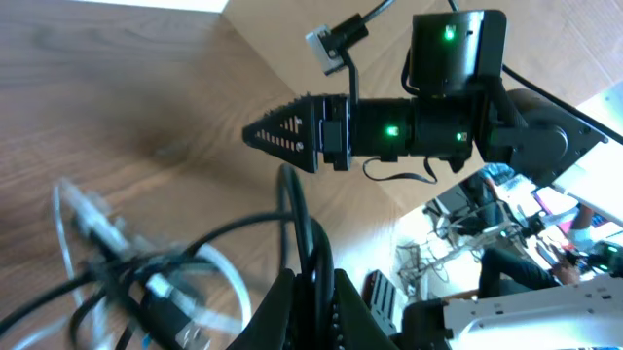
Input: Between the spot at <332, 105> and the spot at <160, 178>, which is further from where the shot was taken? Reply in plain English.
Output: Farther: the spot at <160, 178>
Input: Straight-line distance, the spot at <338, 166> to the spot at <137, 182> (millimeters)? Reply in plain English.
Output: 294 millimetres
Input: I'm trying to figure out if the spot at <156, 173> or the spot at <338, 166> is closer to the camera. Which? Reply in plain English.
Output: I'd say the spot at <338, 166>.
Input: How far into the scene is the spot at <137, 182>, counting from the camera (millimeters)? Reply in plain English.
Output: It's roughly 422 millimetres from the lens.
